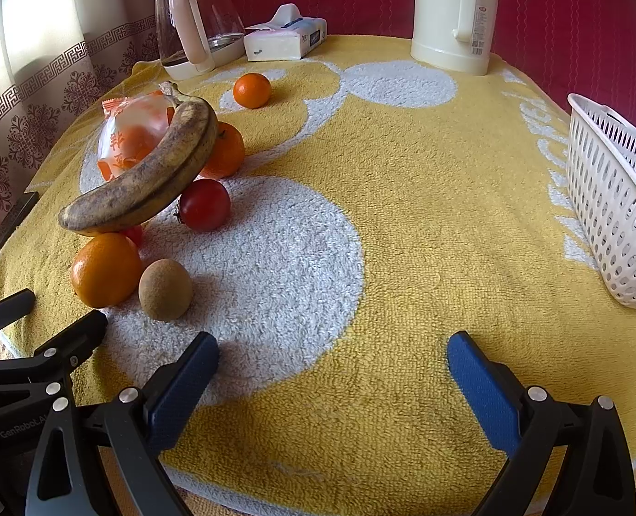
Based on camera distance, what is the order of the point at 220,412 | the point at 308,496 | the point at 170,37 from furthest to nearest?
the point at 170,37 → the point at 220,412 → the point at 308,496

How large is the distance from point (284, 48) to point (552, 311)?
16.97 inches

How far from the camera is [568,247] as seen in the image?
0.126 metres

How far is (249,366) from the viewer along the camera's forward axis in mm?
109

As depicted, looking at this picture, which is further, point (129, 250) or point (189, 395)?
point (129, 250)

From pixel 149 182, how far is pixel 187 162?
0.023 metres

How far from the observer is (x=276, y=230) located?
0.151 meters

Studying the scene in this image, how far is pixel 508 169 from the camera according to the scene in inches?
6.69

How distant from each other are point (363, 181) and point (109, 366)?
18.0 cm

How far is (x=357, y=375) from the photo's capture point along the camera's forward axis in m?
0.103

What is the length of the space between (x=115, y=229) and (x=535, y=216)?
251 mm

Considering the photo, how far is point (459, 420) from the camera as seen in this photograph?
86mm

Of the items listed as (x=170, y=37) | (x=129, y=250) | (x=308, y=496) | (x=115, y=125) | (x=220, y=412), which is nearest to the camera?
(x=308, y=496)

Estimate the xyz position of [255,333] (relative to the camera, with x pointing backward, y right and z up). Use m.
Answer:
(-0.118, -0.027, -0.033)

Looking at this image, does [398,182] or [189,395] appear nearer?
[189,395]

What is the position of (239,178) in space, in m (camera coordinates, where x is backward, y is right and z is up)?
(-0.182, -0.054, 0.054)

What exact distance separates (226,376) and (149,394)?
0.042m

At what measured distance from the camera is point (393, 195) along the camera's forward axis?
16.0cm

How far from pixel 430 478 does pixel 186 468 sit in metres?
0.093

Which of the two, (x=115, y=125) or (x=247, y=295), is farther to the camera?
(x=115, y=125)

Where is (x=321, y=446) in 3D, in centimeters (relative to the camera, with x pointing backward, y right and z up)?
(-8.5, 0.1, -6.8)

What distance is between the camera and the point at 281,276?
0.441ft

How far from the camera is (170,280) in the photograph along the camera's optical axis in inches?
4.49
